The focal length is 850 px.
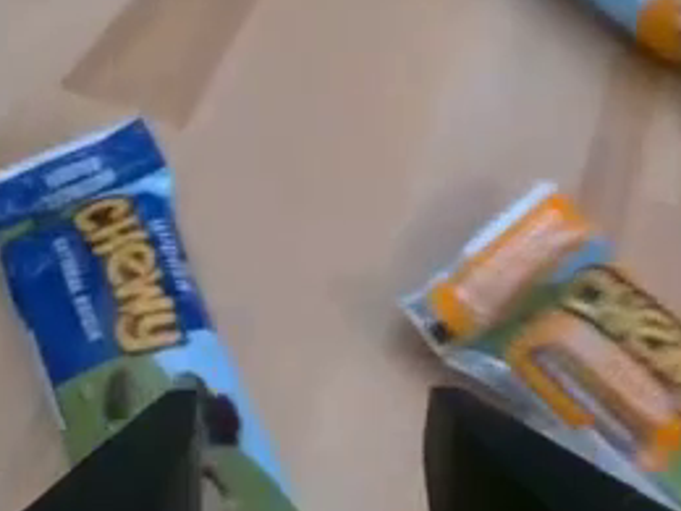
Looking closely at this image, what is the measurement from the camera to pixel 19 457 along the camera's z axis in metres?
0.154

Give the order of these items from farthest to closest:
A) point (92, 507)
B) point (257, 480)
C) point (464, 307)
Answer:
point (464, 307), point (257, 480), point (92, 507)

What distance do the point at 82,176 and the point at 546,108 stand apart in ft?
0.350

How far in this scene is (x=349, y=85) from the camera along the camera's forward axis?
204 millimetres

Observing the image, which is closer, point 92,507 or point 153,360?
point 92,507

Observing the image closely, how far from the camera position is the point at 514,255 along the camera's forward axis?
6.76 inches

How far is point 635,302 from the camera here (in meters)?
0.164

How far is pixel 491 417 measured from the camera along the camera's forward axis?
9.7 centimetres

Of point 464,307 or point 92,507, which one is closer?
point 92,507

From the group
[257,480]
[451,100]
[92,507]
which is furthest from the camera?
[451,100]

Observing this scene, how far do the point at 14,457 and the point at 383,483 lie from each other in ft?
0.227

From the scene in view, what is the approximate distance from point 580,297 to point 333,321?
0.047 metres

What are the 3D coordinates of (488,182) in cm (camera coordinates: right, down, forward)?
(3.2, -1.6, 19.3)

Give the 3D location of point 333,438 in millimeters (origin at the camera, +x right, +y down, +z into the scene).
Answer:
(-2, 34, 160)

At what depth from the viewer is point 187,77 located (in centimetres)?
20.2

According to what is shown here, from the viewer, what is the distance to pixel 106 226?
16.0cm

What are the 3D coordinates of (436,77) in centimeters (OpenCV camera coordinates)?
(2.2, -4.2, 20.7)

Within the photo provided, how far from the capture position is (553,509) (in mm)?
73

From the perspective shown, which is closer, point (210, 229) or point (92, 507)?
point (92, 507)

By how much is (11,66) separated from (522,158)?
123 mm

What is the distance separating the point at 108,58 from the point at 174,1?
0.024 metres

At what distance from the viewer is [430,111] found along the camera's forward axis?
0.201 m
